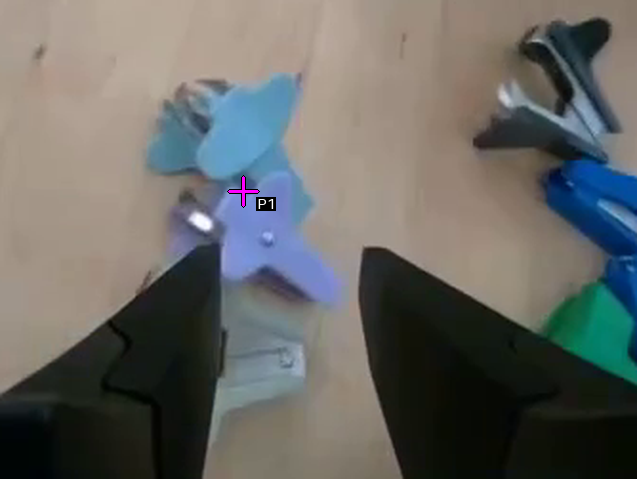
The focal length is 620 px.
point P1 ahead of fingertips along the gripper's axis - 0.058 m.
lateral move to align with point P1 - 0.010 m left.
